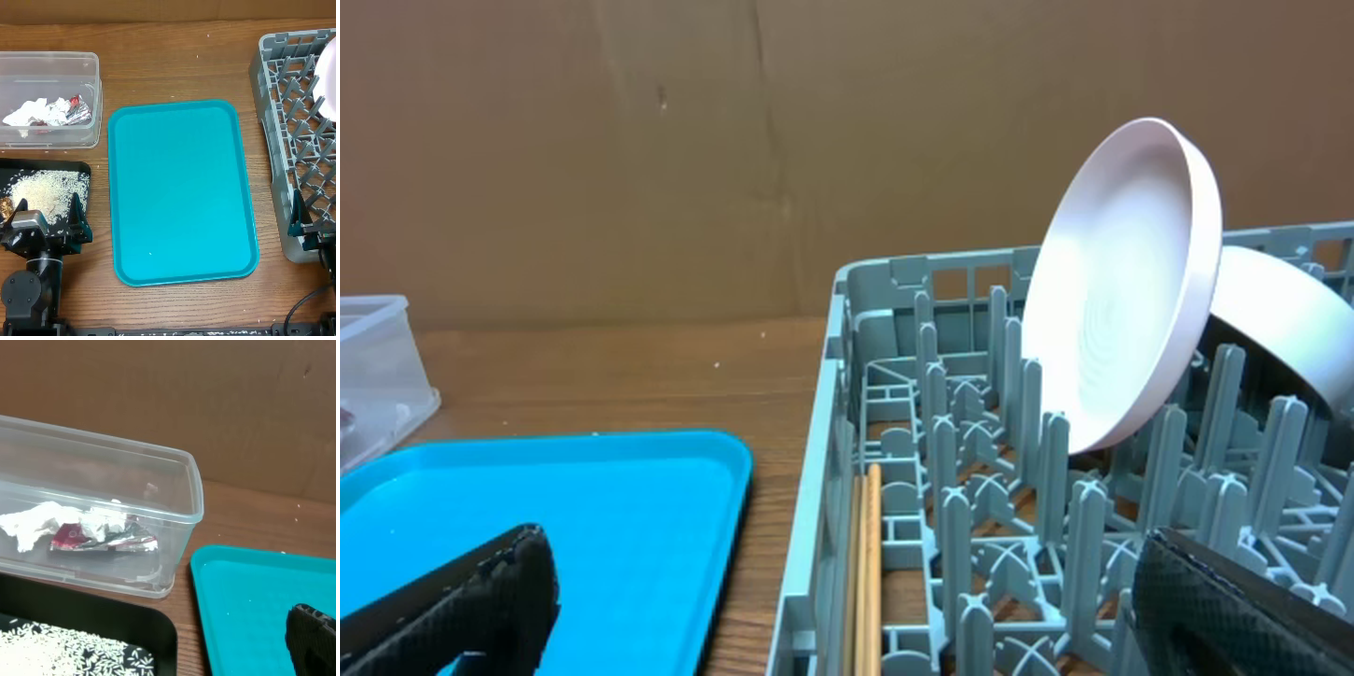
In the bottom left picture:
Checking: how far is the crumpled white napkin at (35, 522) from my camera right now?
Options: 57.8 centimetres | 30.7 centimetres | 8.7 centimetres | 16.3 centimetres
30.7 centimetres
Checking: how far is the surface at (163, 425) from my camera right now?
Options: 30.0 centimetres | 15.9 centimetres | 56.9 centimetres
56.9 centimetres
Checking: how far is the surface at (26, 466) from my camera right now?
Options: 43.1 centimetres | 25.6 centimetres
43.1 centimetres
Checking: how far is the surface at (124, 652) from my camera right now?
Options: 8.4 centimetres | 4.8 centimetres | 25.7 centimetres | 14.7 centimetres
25.7 centimetres
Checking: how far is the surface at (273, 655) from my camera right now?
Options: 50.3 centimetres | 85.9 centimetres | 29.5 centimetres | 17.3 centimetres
29.5 centimetres
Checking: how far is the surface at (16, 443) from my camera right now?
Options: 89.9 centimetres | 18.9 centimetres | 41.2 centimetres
41.2 centimetres
